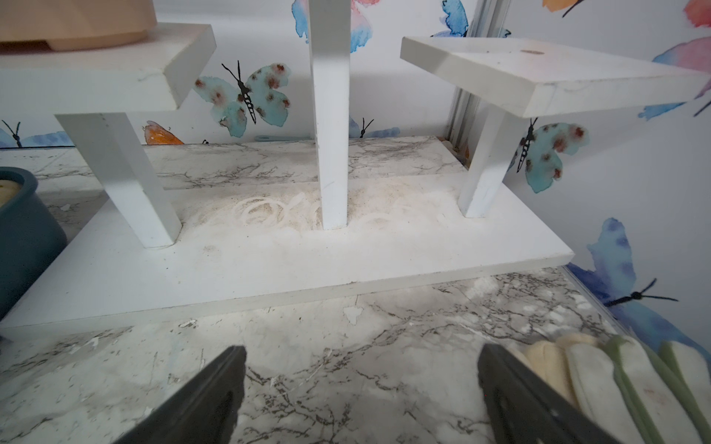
Before grasping the white stepped stand at (537,79), what lateral and vertical alignment move is needed? Report lengths in millimetres.
89 millimeters right, 91 millimeters up
How much further along its pointing direction must the tool tip go to reach the level of the white stepped stand at (537,79)? Report lengths in millimetres.
approx. 78 millimeters
